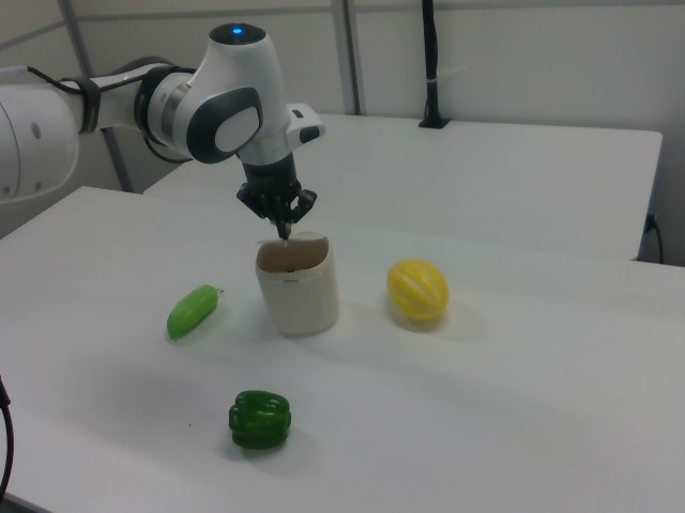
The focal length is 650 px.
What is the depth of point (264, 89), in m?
0.819
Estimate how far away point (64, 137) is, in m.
0.623
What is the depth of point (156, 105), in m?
0.787
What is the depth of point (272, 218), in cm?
102.6
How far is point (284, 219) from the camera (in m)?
1.019
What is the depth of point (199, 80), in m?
0.775
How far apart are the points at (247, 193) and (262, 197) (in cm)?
3.9
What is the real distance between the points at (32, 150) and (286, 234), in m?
0.497
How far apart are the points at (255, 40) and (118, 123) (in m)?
0.202
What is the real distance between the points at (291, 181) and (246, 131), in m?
0.160
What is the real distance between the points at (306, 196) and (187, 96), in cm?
26.5
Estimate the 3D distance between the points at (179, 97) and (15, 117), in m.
0.222
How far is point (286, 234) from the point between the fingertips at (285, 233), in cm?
1.5
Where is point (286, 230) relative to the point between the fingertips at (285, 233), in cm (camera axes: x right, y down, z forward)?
0.3, -0.5, -1.8
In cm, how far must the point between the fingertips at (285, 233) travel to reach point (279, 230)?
2.2
